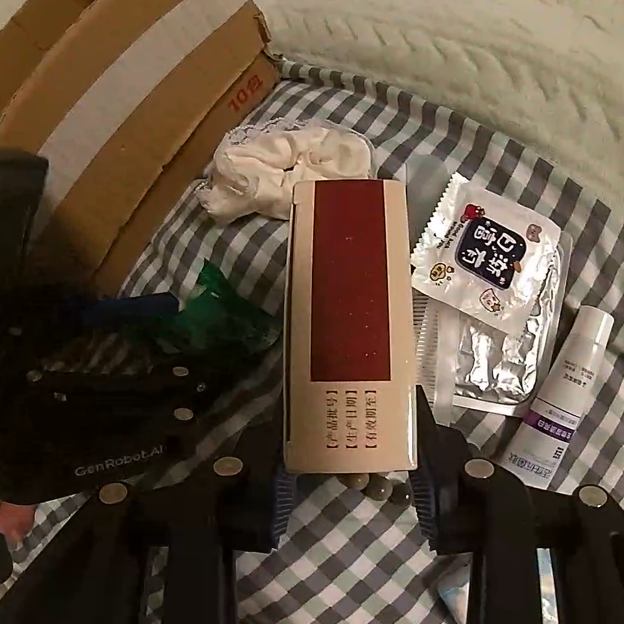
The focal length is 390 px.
the depth move for the cardboard box located at (348, 333) to reach the white cloth located at (254, 175), relative to the camera, is farther
toward the cardboard box located at (348, 333), the camera-relative depth direction for the white tube: closer
The way the white cloth located at (254, 175) must go, vertically in the frame, to land at the cardboard box located at (348, 333) is down.
The cardboard box located at (348, 333), compared to the white tube, appears on the left side in the image.
With the cardboard box located at (348, 333) as the reference, the white cloth located at (254, 175) lies to the left in the picture.
Looking at the image, the white tube is positioned relative to the white cloth located at (254, 175) in this vertical direction: down.
